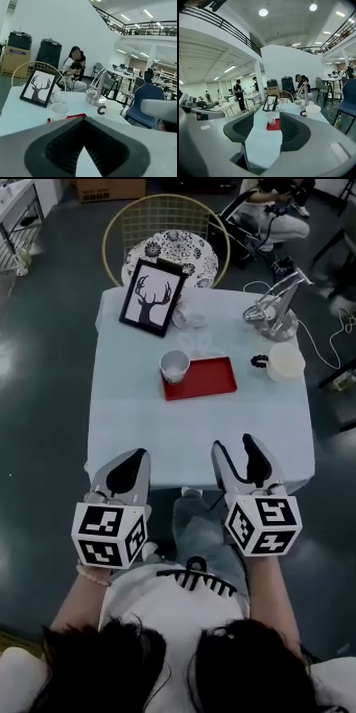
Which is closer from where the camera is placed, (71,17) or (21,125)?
(21,125)

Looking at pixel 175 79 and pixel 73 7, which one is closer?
pixel 73 7

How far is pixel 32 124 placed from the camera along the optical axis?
1.211 ft

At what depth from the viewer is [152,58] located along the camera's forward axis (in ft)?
12.98

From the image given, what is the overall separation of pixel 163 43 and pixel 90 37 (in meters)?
2.95

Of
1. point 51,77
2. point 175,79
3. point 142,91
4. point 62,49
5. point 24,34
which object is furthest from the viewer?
point 175,79

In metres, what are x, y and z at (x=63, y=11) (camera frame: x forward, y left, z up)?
(2.482, 0.753, 2.300)

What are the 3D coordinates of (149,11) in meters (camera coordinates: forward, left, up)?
(3.805, -3.172, 3.646)

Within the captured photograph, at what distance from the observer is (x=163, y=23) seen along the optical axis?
3.54 meters

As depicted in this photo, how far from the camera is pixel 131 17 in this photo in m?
4.63

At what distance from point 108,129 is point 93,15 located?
153.59 inches

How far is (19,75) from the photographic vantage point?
211.5 cm

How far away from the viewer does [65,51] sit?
3.03 meters

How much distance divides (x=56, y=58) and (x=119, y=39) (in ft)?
12.72

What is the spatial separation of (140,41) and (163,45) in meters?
1.07

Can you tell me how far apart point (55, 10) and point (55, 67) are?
68.83 inches

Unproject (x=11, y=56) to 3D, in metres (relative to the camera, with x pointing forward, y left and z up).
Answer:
(1.830, 1.690, 0.636)

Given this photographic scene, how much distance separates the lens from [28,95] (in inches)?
19.24

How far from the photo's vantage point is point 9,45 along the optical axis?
1.85 metres

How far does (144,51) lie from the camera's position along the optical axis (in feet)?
15.27

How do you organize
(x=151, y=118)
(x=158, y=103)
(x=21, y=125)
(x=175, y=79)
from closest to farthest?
(x=158, y=103) < (x=21, y=125) < (x=151, y=118) < (x=175, y=79)

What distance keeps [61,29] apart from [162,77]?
4.68 meters

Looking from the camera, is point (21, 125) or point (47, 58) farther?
point (47, 58)
